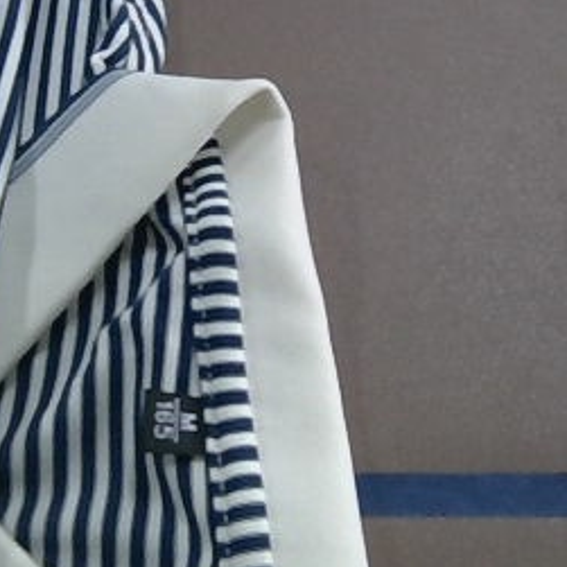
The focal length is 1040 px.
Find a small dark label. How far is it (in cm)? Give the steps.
Position in the image: (170, 419)
Edges: (141, 423), (202, 423)
Size in pixels = 202 - 141 = 61 px
Real size ≈ 1.3 cm
Depth = focal length * real size / size in pixels = 1040 * 1.3 / 61 = 22.2 cm
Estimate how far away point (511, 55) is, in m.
0.286
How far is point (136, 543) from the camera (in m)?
0.210
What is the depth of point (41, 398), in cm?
22.5
